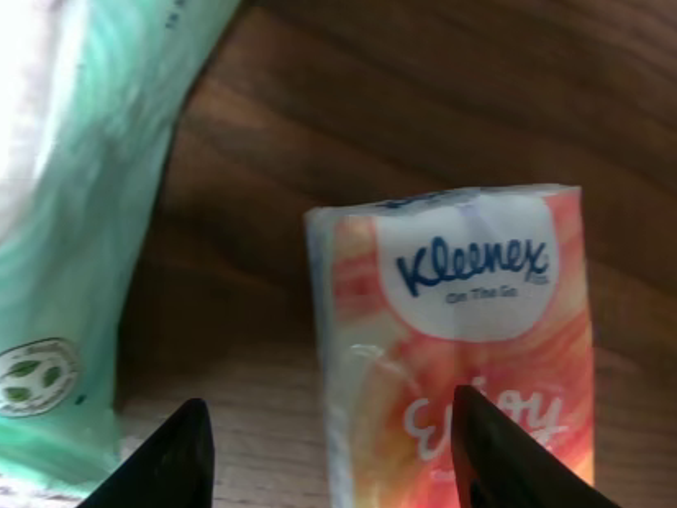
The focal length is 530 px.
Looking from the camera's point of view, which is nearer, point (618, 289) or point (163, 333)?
point (163, 333)

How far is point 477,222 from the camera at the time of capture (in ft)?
0.313

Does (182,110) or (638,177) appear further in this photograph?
(638,177)

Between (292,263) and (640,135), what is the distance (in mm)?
99

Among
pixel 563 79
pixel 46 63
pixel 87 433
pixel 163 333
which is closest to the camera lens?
pixel 46 63

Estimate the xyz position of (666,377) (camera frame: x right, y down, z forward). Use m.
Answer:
(0.092, 0.035, 0.152)

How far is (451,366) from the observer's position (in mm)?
95

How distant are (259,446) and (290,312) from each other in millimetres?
31

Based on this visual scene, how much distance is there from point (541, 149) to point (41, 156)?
112mm

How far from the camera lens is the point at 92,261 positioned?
8.0 cm

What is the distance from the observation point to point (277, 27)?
4.39 inches

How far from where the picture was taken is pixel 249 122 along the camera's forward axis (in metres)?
0.112

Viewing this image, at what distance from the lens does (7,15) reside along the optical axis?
6.1 centimetres

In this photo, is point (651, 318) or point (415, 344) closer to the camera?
point (415, 344)

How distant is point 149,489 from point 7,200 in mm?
40

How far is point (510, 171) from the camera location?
0.131m

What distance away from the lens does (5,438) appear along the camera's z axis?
3.07 inches

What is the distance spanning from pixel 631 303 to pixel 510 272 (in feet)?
0.230

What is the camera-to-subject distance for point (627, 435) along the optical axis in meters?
0.150

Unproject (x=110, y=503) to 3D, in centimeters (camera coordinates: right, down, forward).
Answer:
(-2.7, 2.9, 6.1)

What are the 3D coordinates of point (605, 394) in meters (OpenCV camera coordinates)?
(0.072, 0.038, 0.146)

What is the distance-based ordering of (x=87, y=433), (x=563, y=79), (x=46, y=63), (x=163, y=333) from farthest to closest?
1. (x=563, y=79)
2. (x=163, y=333)
3. (x=87, y=433)
4. (x=46, y=63)

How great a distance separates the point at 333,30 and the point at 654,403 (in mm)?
133
